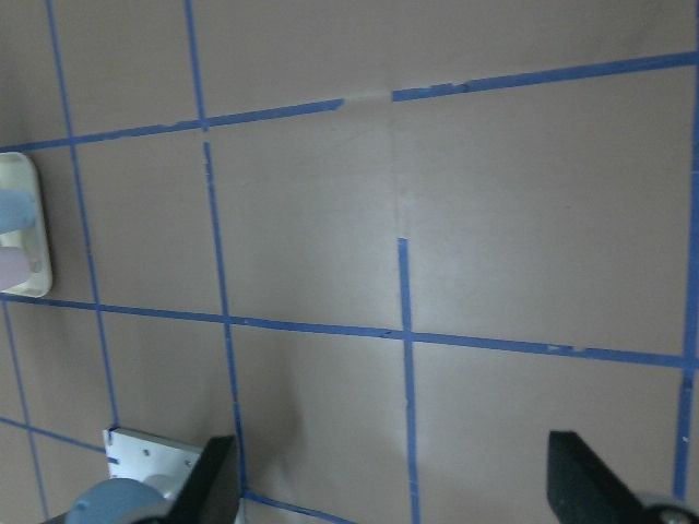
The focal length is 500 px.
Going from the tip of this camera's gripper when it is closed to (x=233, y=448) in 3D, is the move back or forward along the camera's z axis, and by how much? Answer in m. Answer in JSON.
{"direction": "back", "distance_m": 0.019}

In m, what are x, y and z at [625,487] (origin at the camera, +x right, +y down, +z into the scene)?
(0.061, 0.051, 0.113)

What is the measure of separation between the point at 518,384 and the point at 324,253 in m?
0.238

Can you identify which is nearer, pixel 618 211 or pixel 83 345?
pixel 618 211

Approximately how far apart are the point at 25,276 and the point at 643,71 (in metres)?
0.837

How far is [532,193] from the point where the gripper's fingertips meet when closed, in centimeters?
34.1

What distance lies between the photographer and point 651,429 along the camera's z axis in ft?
1.438

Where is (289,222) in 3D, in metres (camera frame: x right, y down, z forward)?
(-0.074, -0.041, 0.564)

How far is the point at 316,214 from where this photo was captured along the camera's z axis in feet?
1.797

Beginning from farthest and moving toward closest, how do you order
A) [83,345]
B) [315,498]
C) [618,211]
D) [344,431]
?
[83,345]
[315,498]
[344,431]
[618,211]

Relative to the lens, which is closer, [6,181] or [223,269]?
[223,269]

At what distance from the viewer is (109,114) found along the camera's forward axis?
25.86 inches

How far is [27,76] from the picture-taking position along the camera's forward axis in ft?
2.347

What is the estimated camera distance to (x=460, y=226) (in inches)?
18.89

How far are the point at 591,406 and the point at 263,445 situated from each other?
396 mm

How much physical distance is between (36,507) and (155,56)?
0.853 m

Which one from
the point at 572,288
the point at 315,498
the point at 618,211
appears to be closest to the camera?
the point at 618,211

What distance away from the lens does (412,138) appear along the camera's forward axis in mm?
484

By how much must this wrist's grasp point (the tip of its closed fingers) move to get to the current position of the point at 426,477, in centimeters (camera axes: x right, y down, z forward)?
(6.6, 17.8, 38.9)

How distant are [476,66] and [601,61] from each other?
3.94 inches

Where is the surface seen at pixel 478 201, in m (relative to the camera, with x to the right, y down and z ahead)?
(0.114, -0.053, 0.467)

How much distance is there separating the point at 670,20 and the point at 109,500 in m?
0.660

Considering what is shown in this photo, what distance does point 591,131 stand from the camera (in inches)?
16.38

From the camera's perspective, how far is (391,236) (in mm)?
513

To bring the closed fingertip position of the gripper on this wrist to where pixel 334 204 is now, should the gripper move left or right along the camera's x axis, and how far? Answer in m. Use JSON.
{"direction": "left", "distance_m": 0.033}

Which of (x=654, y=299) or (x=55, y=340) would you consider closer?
(x=654, y=299)

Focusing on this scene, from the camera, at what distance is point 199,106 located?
23.25 inches
